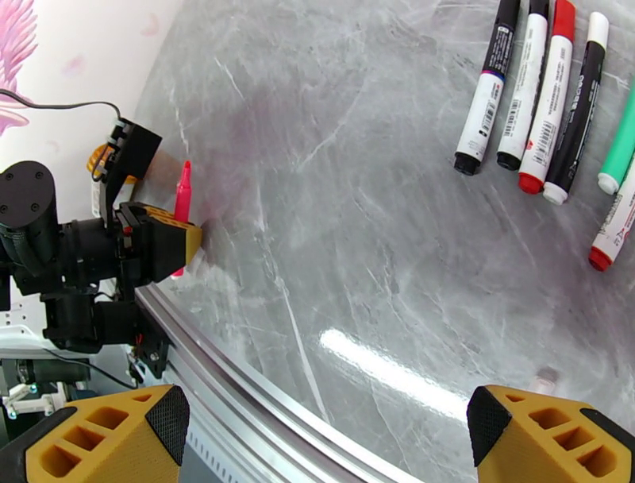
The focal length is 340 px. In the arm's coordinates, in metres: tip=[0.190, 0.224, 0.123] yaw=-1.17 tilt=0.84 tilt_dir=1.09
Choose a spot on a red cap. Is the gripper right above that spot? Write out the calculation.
Red cap: pixel (530, 183)
Where the gripper would land: (445, 346)
Error right in the image ≈ 0.057 m
Error up in the image ≈ 0.087 m
Image right, in the arm's axes = (cos(yaw), sin(yaw)) = (cos(-1.17), sin(-1.17)) = (0.390, -0.921)
Image up, in the arm's axes = (-sin(yaw), cos(yaw)) = (0.921, 0.390)
Move = error right · image right + error up · image up = 0.057 · (0.390, -0.921) + 0.087 · (0.921, 0.390) = (0.102, -0.019) m
Target = tip + move = (0.190, 0.224) + (0.102, -0.019) = (0.292, 0.205) m
Length of the move = √(0.102² + (-0.019)²) = 0.104 m
Lined up (within 0.02 m)? 0.104 ≥ 0.02, so no
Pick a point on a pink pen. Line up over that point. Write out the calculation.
Pink pen: pixel (183, 190)
Where the gripper would land: (445, 346)
Error right in the image ≈ -0.235 m
Error up in the image ≈ 0.131 m
Image right, in the arm's axes = (cos(yaw), sin(yaw)) = (cos(-1.17), sin(-1.17)) = (0.390, -0.921)
Image up, in the arm's axes = (-sin(yaw), cos(yaw)) = (0.921, 0.390)
Move = error right · image right + error up · image up = -0.235 · (0.390, -0.921) + 0.131 · (0.921, 0.390) = (0.029, 0.268) m
Target = tip + move = (0.190, 0.224) + (0.029, 0.268) = (0.219, 0.492) m
Length of the move = √(0.029² + 0.268²) = 0.270 m
Lined up already (within 0.02 m)? 0.270 ≥ 0.02, so no
